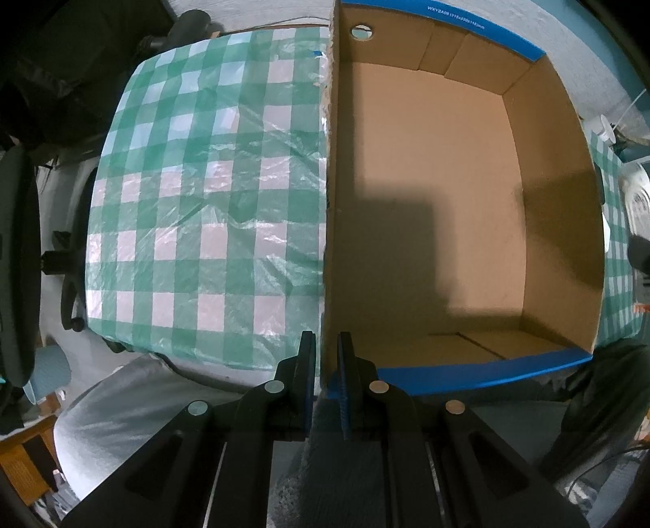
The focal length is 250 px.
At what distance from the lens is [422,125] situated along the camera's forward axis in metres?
0.214

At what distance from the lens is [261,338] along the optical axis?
0.738 ft

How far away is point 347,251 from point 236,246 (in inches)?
4.20

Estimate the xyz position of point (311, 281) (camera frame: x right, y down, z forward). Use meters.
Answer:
(-0.011, 0.008, 0.231)

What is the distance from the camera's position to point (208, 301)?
228 mm

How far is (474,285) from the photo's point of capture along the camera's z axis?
0.217 meters

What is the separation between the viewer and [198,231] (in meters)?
0.231

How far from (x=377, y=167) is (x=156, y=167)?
247 millimetres

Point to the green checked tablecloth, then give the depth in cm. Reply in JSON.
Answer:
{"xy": [195, 195], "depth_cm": 22.9}

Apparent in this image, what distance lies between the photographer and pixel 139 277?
227 mm

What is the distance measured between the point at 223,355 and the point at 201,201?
0.159 m

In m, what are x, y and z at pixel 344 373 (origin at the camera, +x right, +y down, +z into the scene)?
(0.008, 0.038, 0.089)

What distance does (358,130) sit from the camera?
21.5 cm

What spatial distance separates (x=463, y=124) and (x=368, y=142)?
0.400ft

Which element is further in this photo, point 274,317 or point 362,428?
point 274,317

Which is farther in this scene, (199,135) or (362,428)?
(199,135)

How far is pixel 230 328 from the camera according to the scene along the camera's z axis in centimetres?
22.6

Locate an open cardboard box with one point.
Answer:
(552,202)
